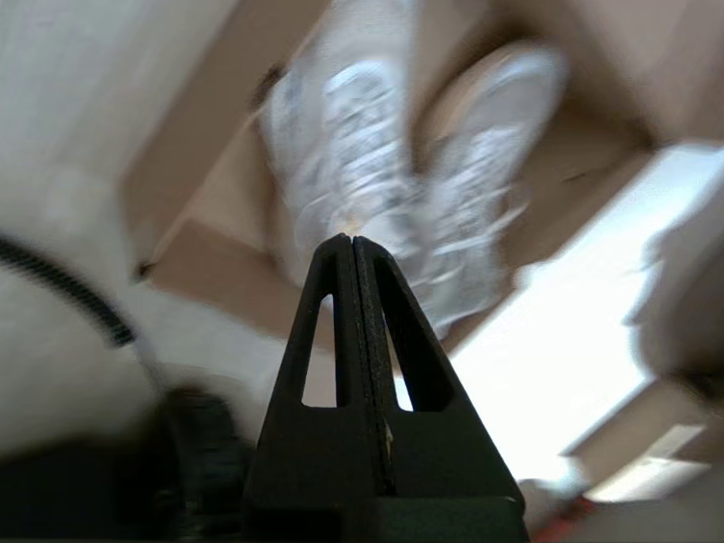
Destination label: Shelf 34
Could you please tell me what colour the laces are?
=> The laces are white.
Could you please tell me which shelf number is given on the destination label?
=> The destination label gives shelf number 34.
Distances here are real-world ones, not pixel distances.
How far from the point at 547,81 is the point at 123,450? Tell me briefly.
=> That's roughly 61.7 cm.
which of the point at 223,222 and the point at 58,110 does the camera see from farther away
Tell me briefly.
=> Probably the point at 223,222.
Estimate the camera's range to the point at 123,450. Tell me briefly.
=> Looks like 61.1 cm.
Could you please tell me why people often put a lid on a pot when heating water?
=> A lid keeps the heat in, so the water boils faster.
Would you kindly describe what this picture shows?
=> A blurry view past a black gripper shows pale lace-up shoes in an open brown cardboard box, with a black cable-like object to the left.
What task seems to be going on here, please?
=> Packing or unpacking shoes
